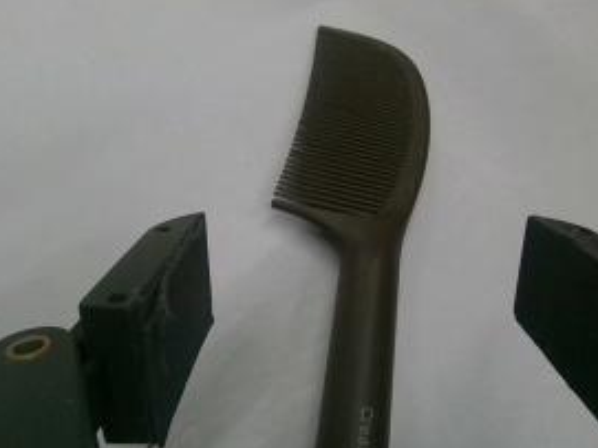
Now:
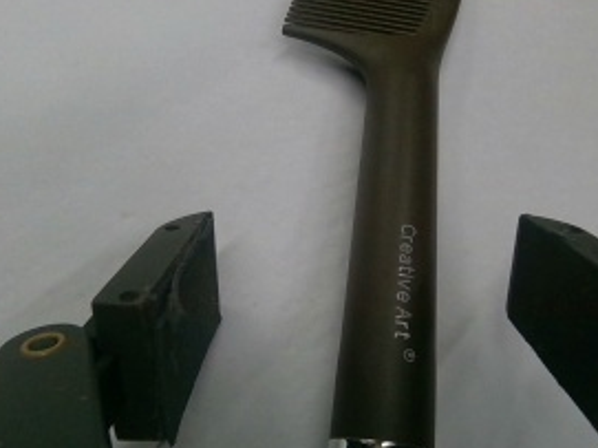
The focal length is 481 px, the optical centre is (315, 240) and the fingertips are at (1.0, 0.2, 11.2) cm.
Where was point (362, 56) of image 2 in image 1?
[338, 231]
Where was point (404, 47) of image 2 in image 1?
[373, 226]
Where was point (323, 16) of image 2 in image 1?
[306, 190]
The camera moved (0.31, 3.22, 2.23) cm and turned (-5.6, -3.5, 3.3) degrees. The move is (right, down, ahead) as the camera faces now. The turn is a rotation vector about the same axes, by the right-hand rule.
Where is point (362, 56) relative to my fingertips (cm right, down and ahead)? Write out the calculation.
Same point in image 1: (338, 231)
Lens distortion: small
Corrected for the turn = (338, 231) rotated by (5.6, 3.5, -3.3) degrees = (366, 181)
Parallax in y = 181 − 56 = 125 px
Pixels from centre = 181 − 240 = -59 px
Depth = (focal length × move down − pixels from centre × move ahead) ÷ parallax = (481 × 3.22 − (-59) × 2.23) ÷ 125 = (1548.82 − (-131.57)) ÷ 125 = 1680.39 ÷ 125 = 13.4 cm
Right of the camera = (x − centre x) × depth ÷ focal length = (362 − 315) × 13.4 ÷ 481 = 1.3 cm
Down from the camera = (y − centre y) × depth ÷ focal length = (56 − 240) × 13.4 ÷ 481 = -5.1 cm
Offset = (right, down, depth) − fingertips = (1.3, -5.1, 13.4) − (1.0, 0.2, 11.2) = (0.3, -5.3, 2.2) cm
Between the fingers? no
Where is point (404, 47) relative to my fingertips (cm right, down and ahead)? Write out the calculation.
Same point in image 1: (373, 226)
Lens distortion: small
Corrected for the turn = (373, 226) rotated by (5.6, 3.5, -3.3) degrees = (401, 174)
Parallax in y = 174 − 47 = 127 px
Pixels from centre = 174 − 240 = -66 px
Depth = (focal length × move down − pixels from centre × move ahead) ÷ parallax = (481 × 3.22 − (-66) × 2.23) ÷ 127 = (1548.82 − (-147.18)) ÷ 127 = 1696 ÷ 127 = 13.4 cm
Right of the camera = (x − centre x) × depth ÷ focal length = (404 − 315) × 13.4 ÷ 481 = 2.5 cm
Down from the camera = (y − centre y) × depth ÷ focal length = (47 − 240) × 13.4 ÷ 481 = -5.4 cm
Offset = (right, down, depth) − fingertips = (2.5, -5.4, 13.4) − (1.0, 0.2, 11.2) = (1.5, -5.6, 2.2) cm
Between the fingers? no
